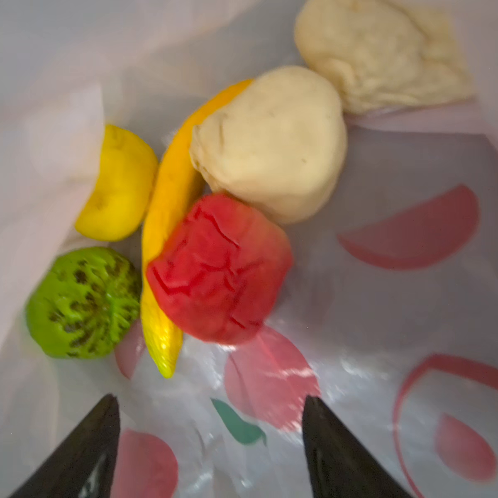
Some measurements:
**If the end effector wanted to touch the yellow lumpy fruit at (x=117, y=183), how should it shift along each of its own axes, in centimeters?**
In the gripper's frame, the offset from the fingertips to the yellow lumpy fruit at (x=117, y=183) is 5.5 centimeters to the left, 4.5 centimeters up and 10.5 centimeters forward.

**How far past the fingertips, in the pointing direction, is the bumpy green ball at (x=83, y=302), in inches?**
Only counting the approach direction, the bumpy green ball at (x=83, y=302) is forward of the fingertip plane by 2.8 inches.

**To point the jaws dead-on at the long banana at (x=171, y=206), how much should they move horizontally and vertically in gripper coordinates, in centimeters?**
To center the long banana at (x=171, y=206) on the tool axis, the gripper moves 2.4 centimeters to the left and 3.0 centimeters up.

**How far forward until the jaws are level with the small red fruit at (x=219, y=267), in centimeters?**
In the pointing direction, the distance still to close between the jaws and the small red fruit at (x=219, y=267) is 4.8 centimeters.

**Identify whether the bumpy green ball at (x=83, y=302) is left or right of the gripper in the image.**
To line up with the bumpy green ball at (x=83, y=302), the gripper must shift left.

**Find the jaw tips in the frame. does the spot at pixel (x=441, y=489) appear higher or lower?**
The spot at pixel (x=441, y=489) is lower in the frame.

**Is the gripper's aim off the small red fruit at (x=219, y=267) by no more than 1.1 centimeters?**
no

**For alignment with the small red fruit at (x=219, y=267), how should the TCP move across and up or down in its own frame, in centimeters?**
To line the gripper up with the small red fruit at (x=219, y=267) in its own frame, it should move 0.4 centimeters to the right and 2.3 centimeters up.

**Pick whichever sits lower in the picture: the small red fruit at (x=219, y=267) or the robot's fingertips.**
In the picture, the robot's fingertips appear lower than the small red fruit at (x=219, y=267).

